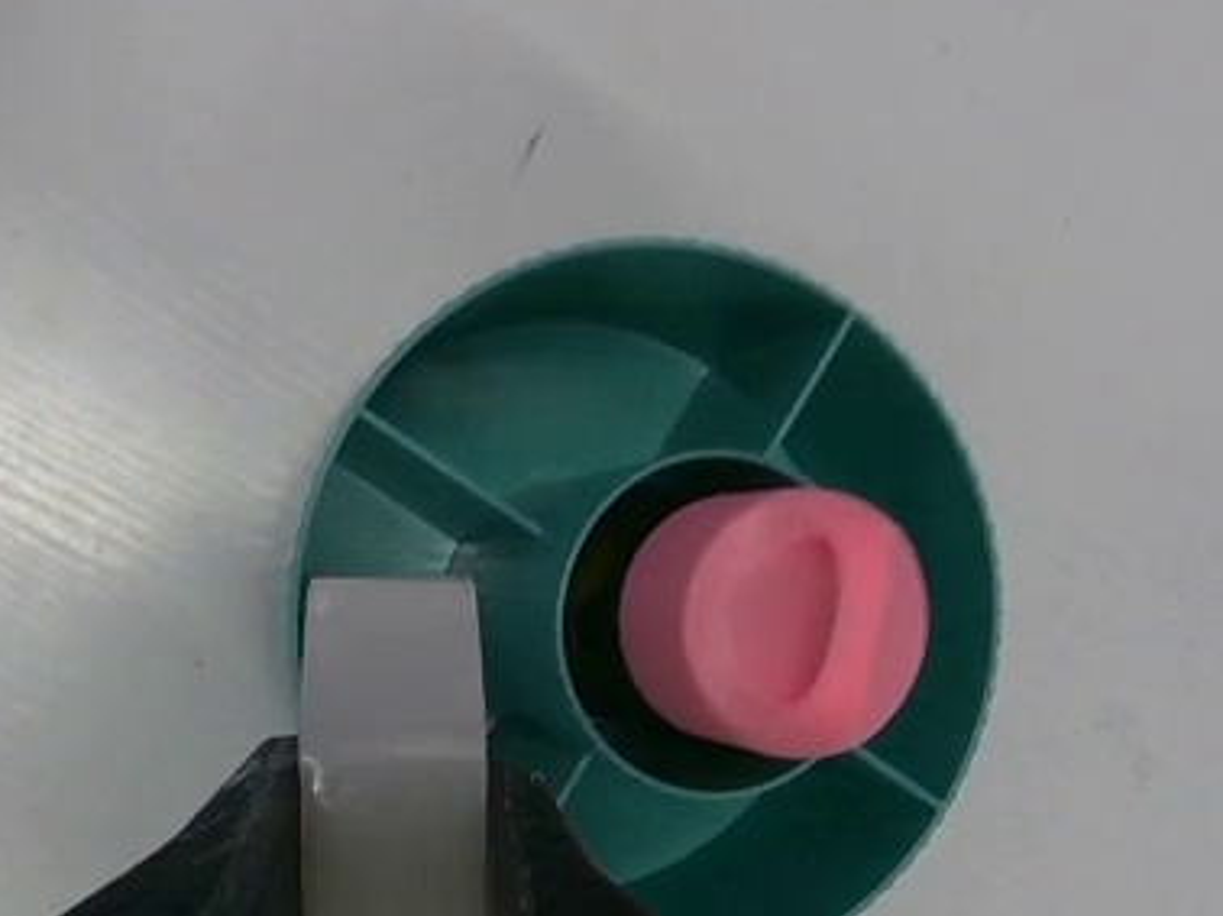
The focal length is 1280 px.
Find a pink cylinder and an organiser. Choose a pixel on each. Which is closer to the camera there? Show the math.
Pink cylinder: pixel (774, 626), depth ≈ 19.6 cm
Organiser: pixel (923, 506), depth ≈ 27.7 cm
Depths: 19.6 < 27.7
Closer to the camera: pink cylinder
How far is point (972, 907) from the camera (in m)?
0.374
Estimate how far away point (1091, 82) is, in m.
0.373
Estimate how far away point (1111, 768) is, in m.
0.383
